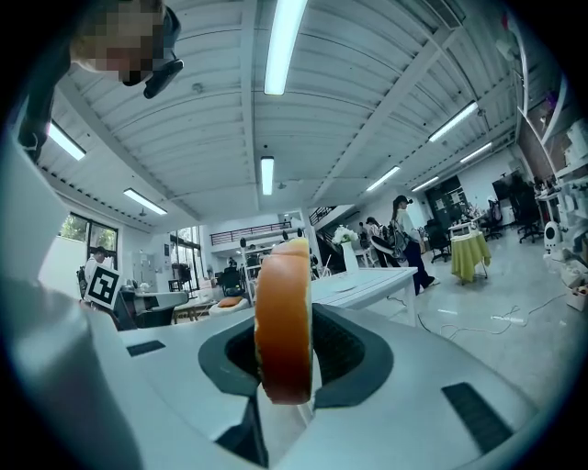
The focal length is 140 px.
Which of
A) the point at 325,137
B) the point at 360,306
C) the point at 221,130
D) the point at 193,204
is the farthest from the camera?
the point at 193,204

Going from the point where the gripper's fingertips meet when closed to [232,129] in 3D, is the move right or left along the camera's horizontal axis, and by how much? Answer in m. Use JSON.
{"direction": "left", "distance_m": 0.921}

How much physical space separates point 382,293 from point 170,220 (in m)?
5.43

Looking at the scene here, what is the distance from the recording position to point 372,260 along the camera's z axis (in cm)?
353.3

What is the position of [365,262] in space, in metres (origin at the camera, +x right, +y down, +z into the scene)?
(1.923, 0.740, 3.580)

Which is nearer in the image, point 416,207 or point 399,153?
point 399,153

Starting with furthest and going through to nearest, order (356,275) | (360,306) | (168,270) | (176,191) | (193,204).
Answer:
(168,270) > (193,204) > (176,191) > (356,275) > (360,306)

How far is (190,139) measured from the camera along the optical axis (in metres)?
1.52

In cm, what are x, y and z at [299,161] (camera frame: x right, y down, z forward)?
(8.8, -162.4, 276.6)

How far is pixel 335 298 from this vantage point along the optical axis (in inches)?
22.37

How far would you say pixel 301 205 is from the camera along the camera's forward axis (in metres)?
4.83

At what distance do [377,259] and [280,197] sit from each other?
341.5 centimetres

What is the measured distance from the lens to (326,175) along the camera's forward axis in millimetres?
3517

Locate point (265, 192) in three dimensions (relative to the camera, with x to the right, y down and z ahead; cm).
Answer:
(-69.4, -99.5, 299.9)

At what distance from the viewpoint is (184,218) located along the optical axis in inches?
145.31

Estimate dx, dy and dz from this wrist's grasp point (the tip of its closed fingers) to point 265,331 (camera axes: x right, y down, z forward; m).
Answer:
(-0.011, 0.003, -0.036)

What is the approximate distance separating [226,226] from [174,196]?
10.521ft

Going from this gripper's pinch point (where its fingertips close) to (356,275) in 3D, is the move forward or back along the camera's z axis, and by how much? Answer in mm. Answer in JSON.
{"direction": "forward", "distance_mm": 779}

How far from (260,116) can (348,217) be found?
527.2 cm

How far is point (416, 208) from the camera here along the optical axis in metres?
4.47

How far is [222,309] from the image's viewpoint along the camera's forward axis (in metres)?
2.60

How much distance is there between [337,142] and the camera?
236.0 centimetres

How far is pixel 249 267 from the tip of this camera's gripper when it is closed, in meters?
3.81

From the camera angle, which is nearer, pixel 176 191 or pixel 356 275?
pixel 356 275

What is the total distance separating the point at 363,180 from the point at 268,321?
4.83 metres

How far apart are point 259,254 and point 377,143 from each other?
4.07 m
